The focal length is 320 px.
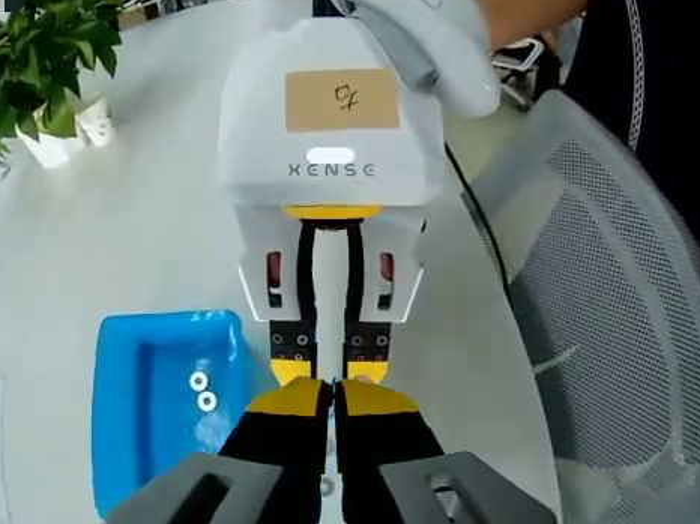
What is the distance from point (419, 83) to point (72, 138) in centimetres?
60.1

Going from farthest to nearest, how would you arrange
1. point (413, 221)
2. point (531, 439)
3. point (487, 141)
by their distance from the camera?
point (487, 141) → point (531, 439) → point (413, 221)

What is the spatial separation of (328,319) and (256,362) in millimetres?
69

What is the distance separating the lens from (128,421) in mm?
186

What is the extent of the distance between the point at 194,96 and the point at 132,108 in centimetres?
14.2

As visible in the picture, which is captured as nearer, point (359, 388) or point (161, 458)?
point (359, 388)

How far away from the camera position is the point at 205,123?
1.341ft

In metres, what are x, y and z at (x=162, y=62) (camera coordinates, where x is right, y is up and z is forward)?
(-0.466, 0.495, 0.577)

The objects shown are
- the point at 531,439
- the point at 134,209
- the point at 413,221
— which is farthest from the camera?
the point at 134,209

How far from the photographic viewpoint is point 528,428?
0.209 meters

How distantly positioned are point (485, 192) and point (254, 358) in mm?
285

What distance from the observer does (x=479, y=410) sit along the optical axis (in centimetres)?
22.0

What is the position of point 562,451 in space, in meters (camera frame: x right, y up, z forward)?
(0.202, -0.182, 0.210)

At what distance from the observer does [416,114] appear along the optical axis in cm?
7.1

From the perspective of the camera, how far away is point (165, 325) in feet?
0.668

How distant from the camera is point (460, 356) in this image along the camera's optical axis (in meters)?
0.245

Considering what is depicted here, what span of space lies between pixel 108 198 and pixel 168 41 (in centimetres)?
73.4

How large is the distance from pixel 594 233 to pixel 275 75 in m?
0.293

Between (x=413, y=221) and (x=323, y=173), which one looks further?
(x=413, y=221)

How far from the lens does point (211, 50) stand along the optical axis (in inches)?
23.42

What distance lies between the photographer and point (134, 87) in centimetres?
50.7

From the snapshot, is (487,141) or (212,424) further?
(487,141)

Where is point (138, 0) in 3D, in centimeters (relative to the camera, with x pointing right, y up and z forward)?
(-94.7, 117.2, 82.0)
